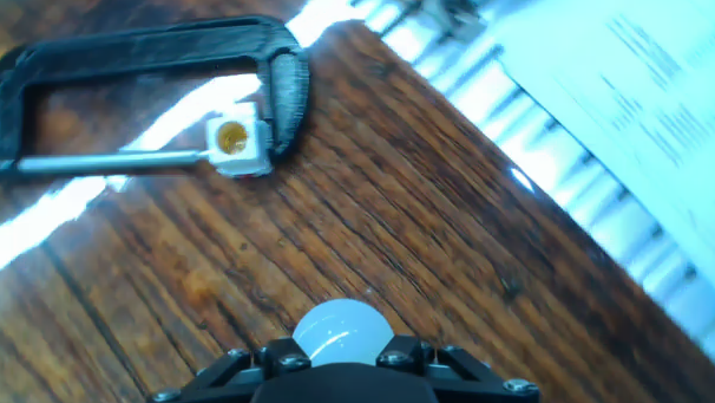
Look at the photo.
What distance is there between pixel (595, 298) and pixel (558, 140)? [inches] No need to be exact.

5 inches

Is the gap between the camera and pixel (231, 246) smaller than 7 inches? (Y/N)

N

Let me know the depth of pixel (23, 365). [inches] No need to be exact.

18 inches

Tell me how far it is between pixel (407, 50) and pixel (244, 147). [inches] No need to be exact.

7 inches

